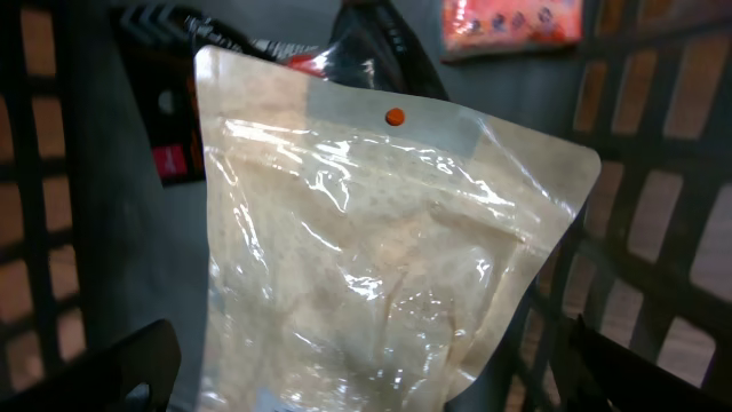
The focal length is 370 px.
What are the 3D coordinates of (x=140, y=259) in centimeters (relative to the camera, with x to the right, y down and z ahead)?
(-12.8, 3.0, 20.8)

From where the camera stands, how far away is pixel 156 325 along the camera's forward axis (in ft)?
0.285

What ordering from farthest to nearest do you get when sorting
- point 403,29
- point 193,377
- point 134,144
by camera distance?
1. point 193,377
2. point 134,144
3. point 403,29

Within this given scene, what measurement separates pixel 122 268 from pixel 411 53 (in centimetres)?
19.5

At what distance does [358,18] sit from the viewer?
0.166m

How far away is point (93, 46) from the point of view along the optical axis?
18.1cm

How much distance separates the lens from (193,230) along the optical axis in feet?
0.660

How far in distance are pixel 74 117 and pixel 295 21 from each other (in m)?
0.126

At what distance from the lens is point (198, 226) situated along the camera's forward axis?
0.656 ft

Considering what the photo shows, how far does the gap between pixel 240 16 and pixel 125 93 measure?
0.071m

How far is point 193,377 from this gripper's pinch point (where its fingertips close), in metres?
0.181

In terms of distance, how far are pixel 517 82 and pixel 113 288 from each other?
0.242m

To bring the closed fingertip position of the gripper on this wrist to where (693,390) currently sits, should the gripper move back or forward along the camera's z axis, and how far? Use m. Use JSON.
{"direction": "back", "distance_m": 0.035}

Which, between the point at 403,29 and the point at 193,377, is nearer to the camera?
the point at 403,29

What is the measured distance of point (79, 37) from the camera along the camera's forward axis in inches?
7.09

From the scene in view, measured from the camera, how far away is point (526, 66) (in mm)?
161

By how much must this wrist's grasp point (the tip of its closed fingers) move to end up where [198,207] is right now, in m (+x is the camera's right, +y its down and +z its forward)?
(-0.089, -0.033, 0.102)

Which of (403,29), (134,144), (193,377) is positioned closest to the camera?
(403,29)

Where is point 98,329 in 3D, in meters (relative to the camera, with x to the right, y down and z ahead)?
(-0.158, 0.072, 0.216)

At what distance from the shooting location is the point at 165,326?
87mm

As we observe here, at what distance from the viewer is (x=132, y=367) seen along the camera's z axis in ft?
0.250

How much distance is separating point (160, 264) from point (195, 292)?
0.025 meters

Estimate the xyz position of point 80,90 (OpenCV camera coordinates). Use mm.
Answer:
(-145, -59, 186)

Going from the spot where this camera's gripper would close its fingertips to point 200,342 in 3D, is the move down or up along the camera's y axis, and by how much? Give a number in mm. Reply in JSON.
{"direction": "down", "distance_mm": 47}

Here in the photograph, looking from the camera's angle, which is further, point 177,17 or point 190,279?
point 190,279

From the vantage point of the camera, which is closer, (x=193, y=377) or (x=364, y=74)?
(x=364, y=74)
